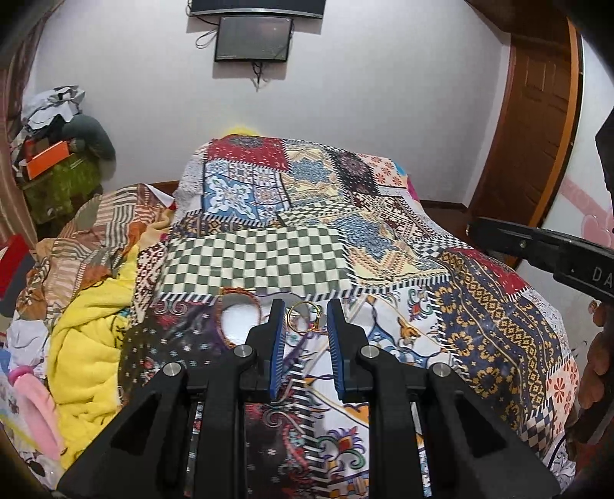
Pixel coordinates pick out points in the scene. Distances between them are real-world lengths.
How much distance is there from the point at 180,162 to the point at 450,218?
2239mm

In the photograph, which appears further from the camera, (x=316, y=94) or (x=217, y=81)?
(x=316, y=94)

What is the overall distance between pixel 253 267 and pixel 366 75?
1450 millimetres

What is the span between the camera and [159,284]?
254 mm

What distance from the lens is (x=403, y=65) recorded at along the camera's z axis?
3.663 feet

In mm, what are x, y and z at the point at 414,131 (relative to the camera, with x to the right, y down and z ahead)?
(785, -852, 1467)

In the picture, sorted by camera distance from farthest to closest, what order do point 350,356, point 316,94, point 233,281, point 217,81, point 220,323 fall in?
point 316,94
point 217,81
point 233,281
point 220,323
point 350,356

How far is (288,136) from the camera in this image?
134.3cm

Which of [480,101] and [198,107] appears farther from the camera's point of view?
[480,101]

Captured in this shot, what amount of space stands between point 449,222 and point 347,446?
7.019ft

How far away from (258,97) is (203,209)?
3.382ft

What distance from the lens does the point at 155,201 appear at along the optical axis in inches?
28.94

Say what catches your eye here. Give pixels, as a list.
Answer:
- gold ring [304, 321]

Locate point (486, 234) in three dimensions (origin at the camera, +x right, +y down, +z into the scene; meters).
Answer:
(0.101, -0.007, 0.106)

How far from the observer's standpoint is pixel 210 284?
0.866 feet

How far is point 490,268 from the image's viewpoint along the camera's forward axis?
32.0 cm

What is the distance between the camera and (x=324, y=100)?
48.38 inches

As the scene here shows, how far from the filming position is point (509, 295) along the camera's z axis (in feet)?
0.90
